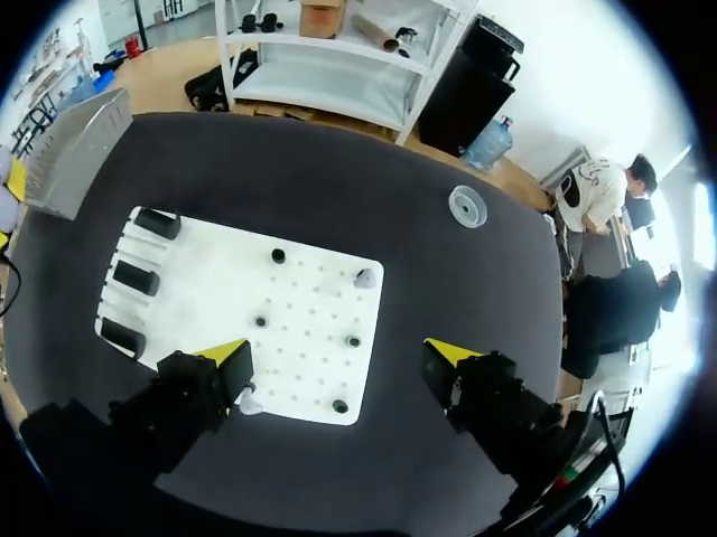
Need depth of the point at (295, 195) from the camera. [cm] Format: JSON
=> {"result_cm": 24.5}
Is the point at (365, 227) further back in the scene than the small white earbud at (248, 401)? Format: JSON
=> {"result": true}
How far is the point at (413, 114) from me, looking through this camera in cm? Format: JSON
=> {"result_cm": 109.8}
